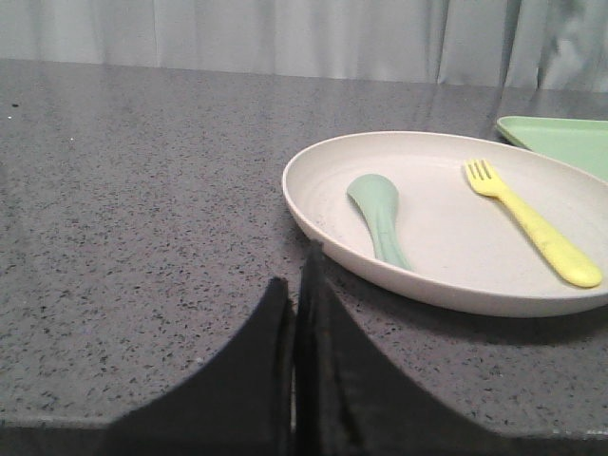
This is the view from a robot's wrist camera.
Out of the surface at x=325, y=213 and the surface at x=412, y=284, closest to the camera is the surface at x=412, y=284.
In this photo, of the surface at x=137, y=413 and the surface at x=176, y=202, the more distant one is the surface at x=176, y=202.
Measured from the camera, the surface at x=120, y=168 is 37.8 cm away.
